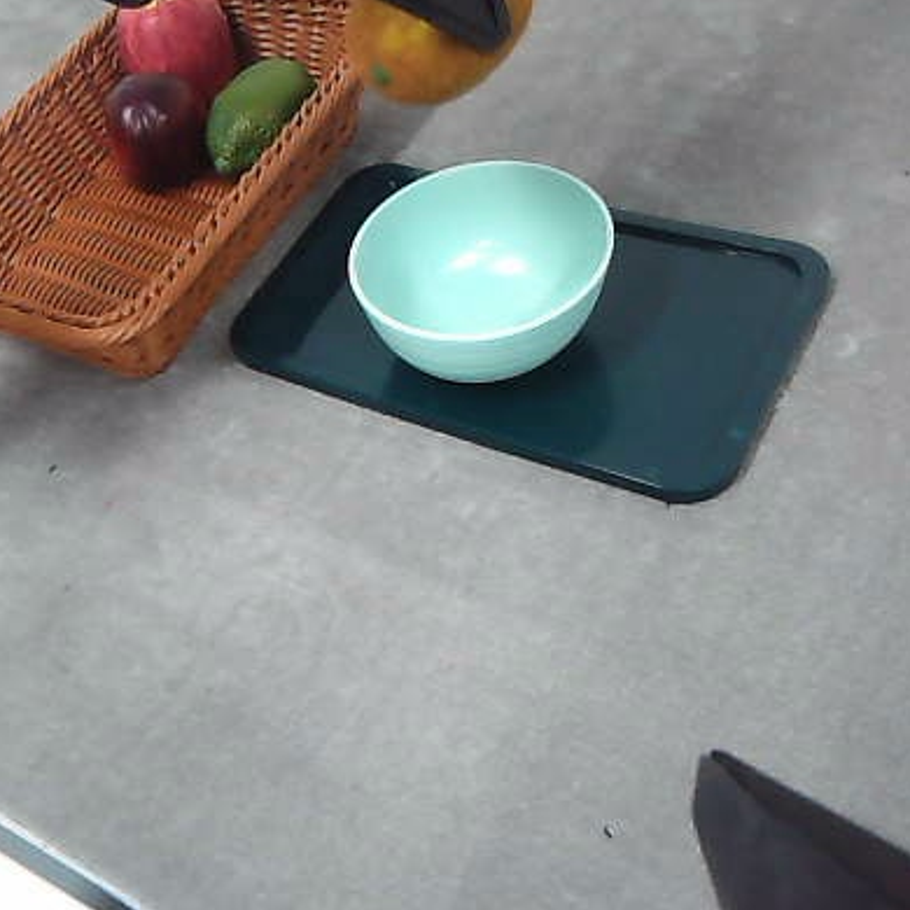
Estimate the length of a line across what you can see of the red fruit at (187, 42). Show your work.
Physical size ≈ 5.9 cm
Edges: (140, 72), (225, 19)
Size in the image = √((225 − 140)² + (72 − 19)²) = 100 px
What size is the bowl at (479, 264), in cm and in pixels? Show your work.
Physical size ≈ 11.8 cm
Edges: (373, 325), (605, 210)
Size in the image = √((605 − 373)² + (325 − 210)²) = 259 px
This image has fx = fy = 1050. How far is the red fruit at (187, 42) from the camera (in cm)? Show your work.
Depth = focal length × physical size ÷ size in the image = 1050 × 5.9 ÷ 100 = 62.0 cm
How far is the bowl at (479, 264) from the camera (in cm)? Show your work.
Depth = focal length × physical size ÷ size in the image = 1050 × 11.8 ÷ 259 = 47.8 cm
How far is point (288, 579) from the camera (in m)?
0.471
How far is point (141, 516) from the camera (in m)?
0.510
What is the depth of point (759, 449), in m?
0.460
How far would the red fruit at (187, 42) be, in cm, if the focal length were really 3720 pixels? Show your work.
Depth = focal length × physical size ÷ size in the image = 3720 × 5.9 ÷ 100 = 219.5 cm
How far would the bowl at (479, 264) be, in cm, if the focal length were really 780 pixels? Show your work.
Depth = focal length × physical size ÷ size in the image = 780 × 11.8 ÷ 259 = 35.5 cm
